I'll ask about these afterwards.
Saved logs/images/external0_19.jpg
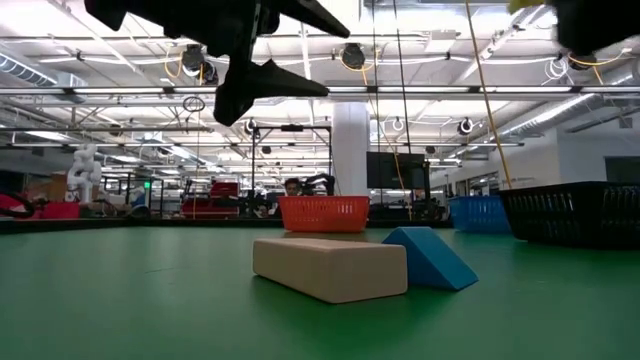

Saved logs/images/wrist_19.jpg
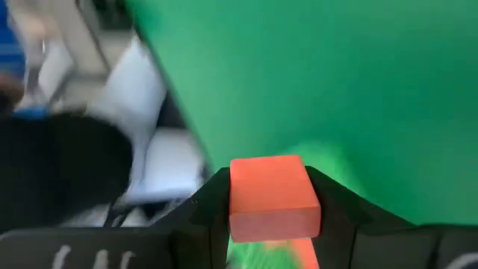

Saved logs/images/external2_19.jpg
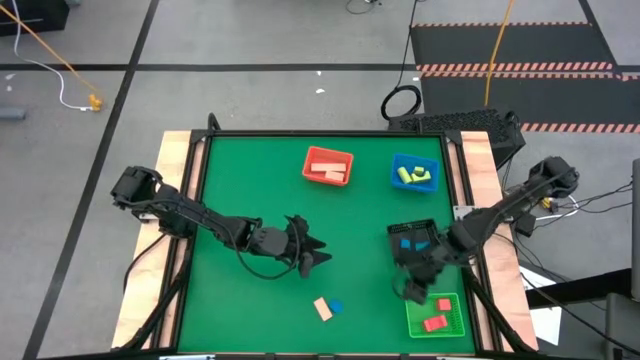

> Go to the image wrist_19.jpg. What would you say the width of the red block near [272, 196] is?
1.2 in
